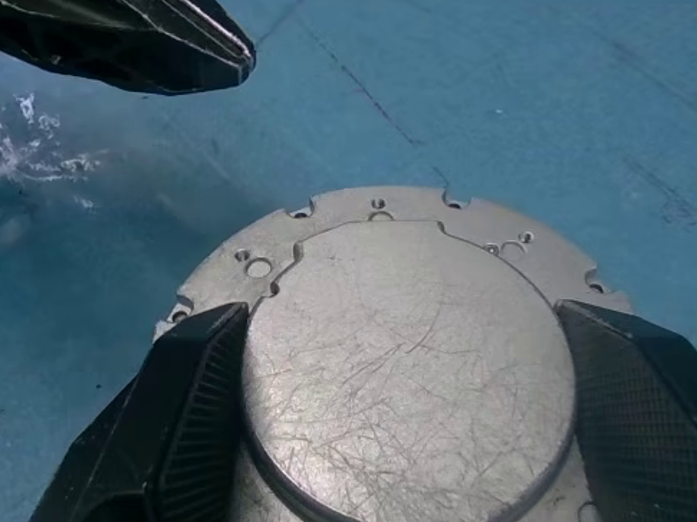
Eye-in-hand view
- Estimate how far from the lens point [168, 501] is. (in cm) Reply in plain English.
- It's about 6.2 centimeters away.
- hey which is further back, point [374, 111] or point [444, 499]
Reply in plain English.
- It would be point [374, 111].
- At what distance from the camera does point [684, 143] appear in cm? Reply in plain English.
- It's 18.2 centimeters away.
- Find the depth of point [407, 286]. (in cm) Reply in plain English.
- Depth: 10.0 centimeters.
